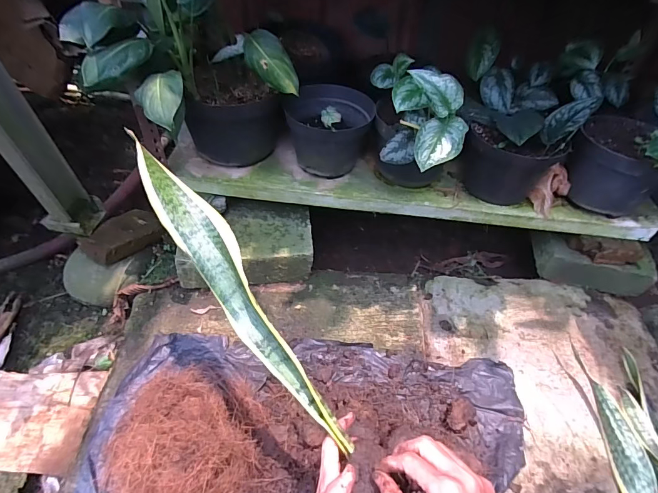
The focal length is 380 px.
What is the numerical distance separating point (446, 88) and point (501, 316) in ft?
1.524

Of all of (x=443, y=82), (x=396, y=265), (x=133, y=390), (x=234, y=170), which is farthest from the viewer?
(x=396, y=265)

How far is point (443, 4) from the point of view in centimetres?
87.3

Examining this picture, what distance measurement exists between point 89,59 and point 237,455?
52.5 cm

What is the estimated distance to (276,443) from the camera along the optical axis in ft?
1.832

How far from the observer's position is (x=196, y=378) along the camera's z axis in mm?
587

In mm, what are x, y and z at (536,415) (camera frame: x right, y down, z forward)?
(345, 281, 626)

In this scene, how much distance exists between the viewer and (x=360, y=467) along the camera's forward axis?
380mm

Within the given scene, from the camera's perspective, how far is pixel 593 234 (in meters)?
0.755

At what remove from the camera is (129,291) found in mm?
758

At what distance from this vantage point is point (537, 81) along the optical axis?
2.479ft

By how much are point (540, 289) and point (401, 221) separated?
1.346 ft

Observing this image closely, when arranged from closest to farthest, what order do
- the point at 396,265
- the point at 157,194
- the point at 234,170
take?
the point at 157,194
the point at 234,170
the point at 396,265

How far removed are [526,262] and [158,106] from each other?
2.981ft

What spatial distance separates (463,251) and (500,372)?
1.348 feet

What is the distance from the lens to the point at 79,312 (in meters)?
0.797

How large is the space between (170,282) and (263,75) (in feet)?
1.433

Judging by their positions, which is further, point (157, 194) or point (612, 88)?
point (612, 88)

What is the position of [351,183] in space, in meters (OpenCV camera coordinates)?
(0.046, -0.128, 0.767)

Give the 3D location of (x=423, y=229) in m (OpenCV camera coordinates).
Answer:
(0.270, -0.049, 1.077)

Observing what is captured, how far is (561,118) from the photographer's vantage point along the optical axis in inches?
24.99

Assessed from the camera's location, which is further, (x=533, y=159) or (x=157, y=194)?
(x=533, y=159)

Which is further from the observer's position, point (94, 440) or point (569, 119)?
point (569, 119)
